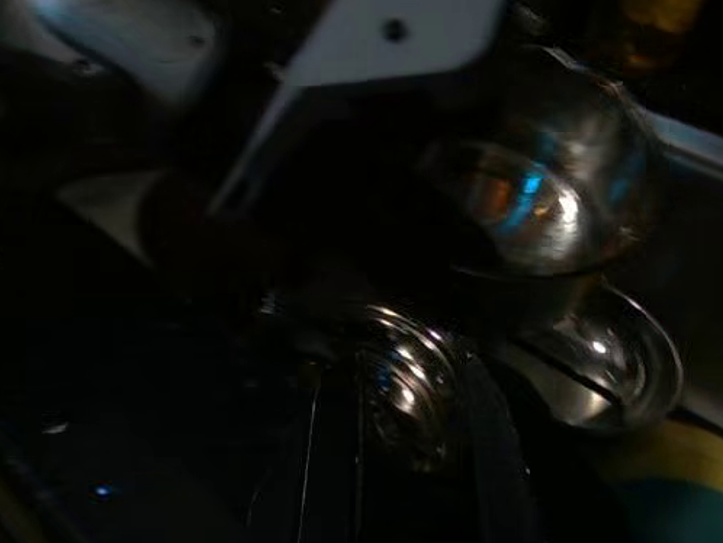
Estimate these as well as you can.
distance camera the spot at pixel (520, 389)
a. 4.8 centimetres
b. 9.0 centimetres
b
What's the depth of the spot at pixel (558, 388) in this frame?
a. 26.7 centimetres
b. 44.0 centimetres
b
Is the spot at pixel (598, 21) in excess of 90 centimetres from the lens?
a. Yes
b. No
b
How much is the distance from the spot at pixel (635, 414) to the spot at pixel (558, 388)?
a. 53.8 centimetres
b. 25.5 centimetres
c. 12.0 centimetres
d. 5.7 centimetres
d
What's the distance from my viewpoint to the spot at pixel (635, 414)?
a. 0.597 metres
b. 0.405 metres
b
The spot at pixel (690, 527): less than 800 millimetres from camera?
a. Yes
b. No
a
